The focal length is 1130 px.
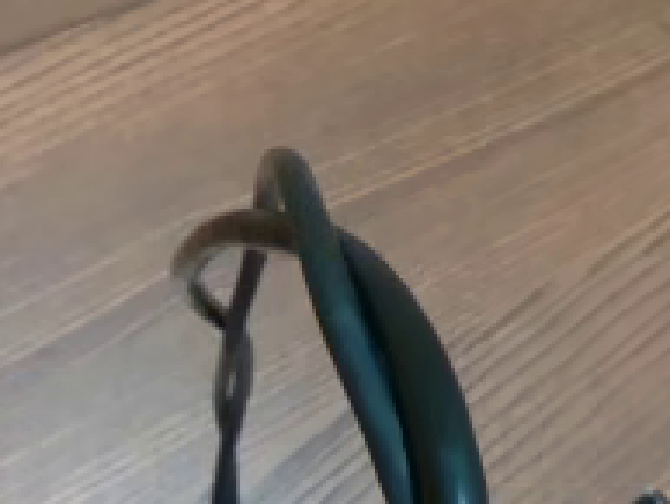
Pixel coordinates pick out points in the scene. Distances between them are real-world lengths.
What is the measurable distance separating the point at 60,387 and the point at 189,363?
0.06 meters

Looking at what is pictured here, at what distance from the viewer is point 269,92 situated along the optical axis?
63.9 centimetres

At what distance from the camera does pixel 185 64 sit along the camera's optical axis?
2.099 feet

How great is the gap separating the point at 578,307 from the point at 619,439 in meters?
0.08

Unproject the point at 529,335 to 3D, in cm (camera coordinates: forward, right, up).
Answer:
(58.7, 10.3, -4.4)

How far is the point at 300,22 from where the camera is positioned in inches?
26.26

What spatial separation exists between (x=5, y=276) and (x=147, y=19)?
0.17 meters

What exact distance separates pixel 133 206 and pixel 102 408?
110 mm

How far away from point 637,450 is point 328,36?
0.29 metres

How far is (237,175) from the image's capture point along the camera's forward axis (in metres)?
0.61

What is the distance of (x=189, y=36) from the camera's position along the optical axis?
65.0 centimetres

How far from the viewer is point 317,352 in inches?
22.16

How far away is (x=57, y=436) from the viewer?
0.52m

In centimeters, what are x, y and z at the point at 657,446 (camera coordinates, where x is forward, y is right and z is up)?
(56.4, 16.8, -10.1)

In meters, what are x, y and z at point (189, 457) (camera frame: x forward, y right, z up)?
(0.528, -0.065, -0.095)

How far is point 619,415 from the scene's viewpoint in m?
0.57

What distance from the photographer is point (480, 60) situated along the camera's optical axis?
67.6cm
